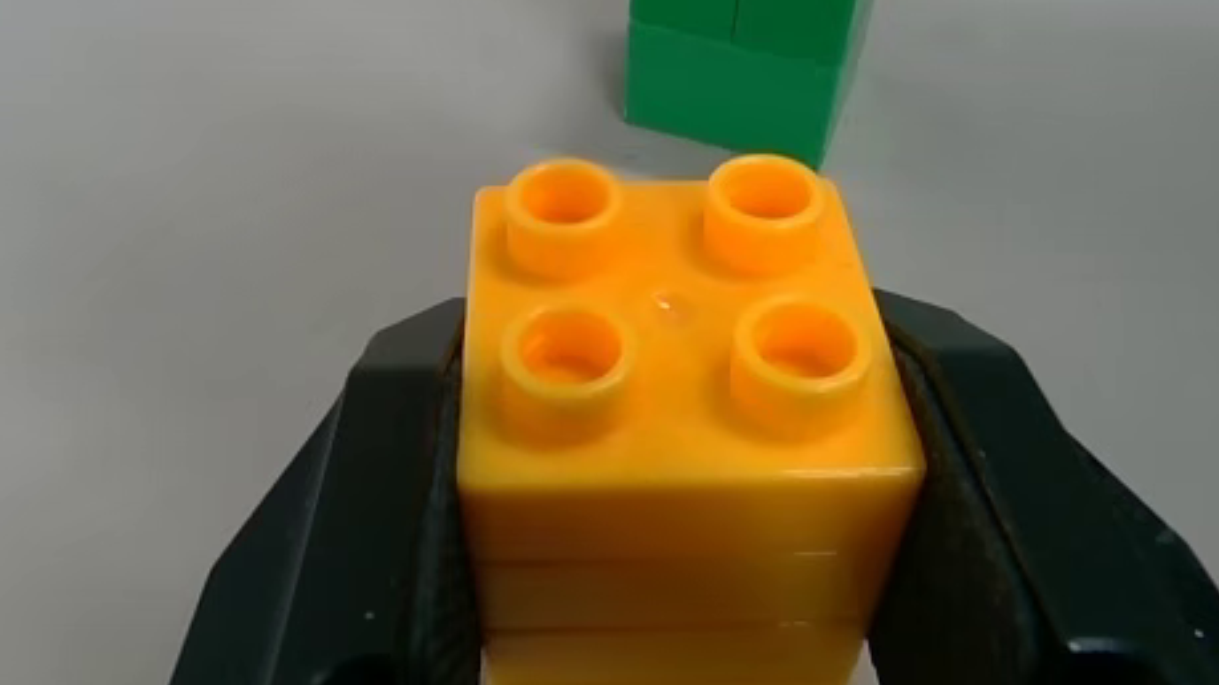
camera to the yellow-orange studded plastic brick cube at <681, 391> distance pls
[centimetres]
Close to 7.6 centimetres.

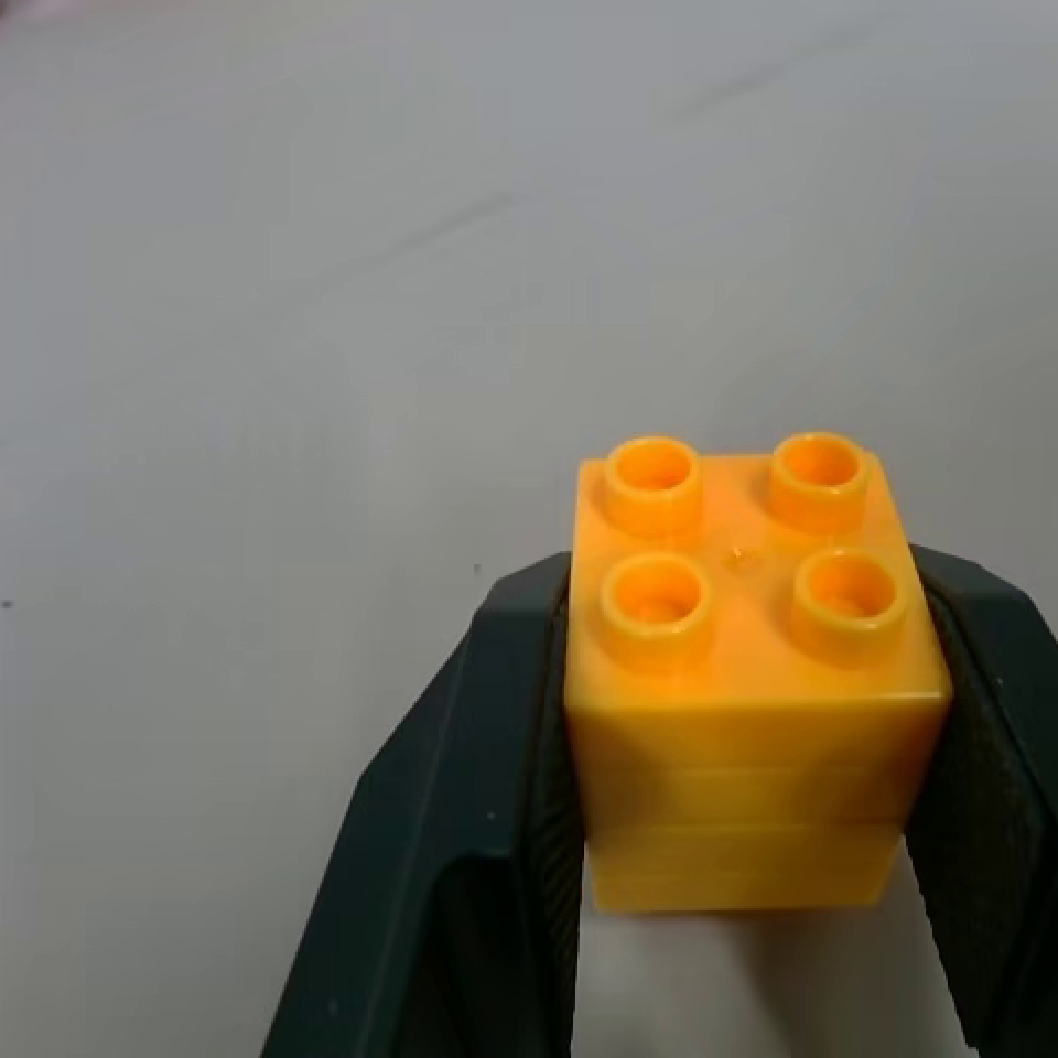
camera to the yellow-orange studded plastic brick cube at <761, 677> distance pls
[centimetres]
Close to 7.0 centimetres.

